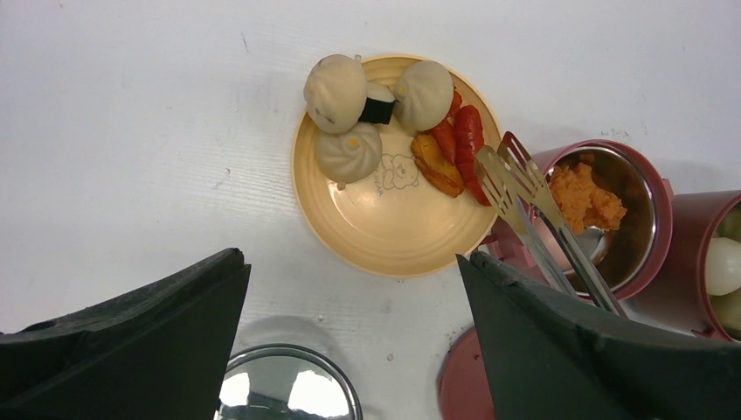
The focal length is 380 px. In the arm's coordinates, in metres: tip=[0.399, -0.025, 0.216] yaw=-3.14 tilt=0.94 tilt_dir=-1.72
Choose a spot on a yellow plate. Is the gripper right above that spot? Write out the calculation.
Yellow plate: at (390, 223)
Going straight down, the gripper lands at: (323, 242)
Offset right in the image ≈ 0.064 m
Offset up in the image ≈ 0.017 m
Image right, in the arm's axes = (cos(yaw), sin(yaw)) = (cos(-3.14), sin(-3.14)) = (-1.000, -0.002)
Image up, in the arm's axes = (-sin(yaw), cos(yaw)) = (0.002, -1.000)
Move = offset right * image right + offset up * image up = 0.064 * (-1.000, -0.002) + 0.017 * (0.002, -1.000) = (-0.064, -0.017) m
Goal = tip + move = (0.399, -0.025) + (-0.064, -0.017) = (0.335, -0.042) m
Distance to move = sqrt((-0.064)^2 + (-0.017)^2) = 0.066 m
Lined up (within 0.02 m)? 0.066 >= 0.02, so no
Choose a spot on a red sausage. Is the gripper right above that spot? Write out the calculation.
Red sausage: at (467, 127)
Going straight down, the gripper lands at: (323, 242)
Offset right in the image ≈ 0.122 m
Offset up in the image ≈ 0.101 m
Image right, in the arm's axes = (cos(yaw), sin(yaw)) = (cos(-3.14), sin(-3.14)) = (-1.000, -0.002)
Image up, in the arm's axes = (-sin(yaw), cos(yaw)) = (0.002, -1.000)
Move = offset right * image right + offset up * image up = 0.122 * (-1.000, -0.002) + 0.101 * (0.002, -1.000) = (-0.122, -0.101) m
Goal = tip + move = (0.399, -0.025) + (-0.122, -0.101) = (0.277, -0.126) m
Distance to move = sqrt((-0.122)^2 + (-0.101)^2) = 0.158 m
Lined up (within 0.02 m)? 0.158 >= 0.02, so no
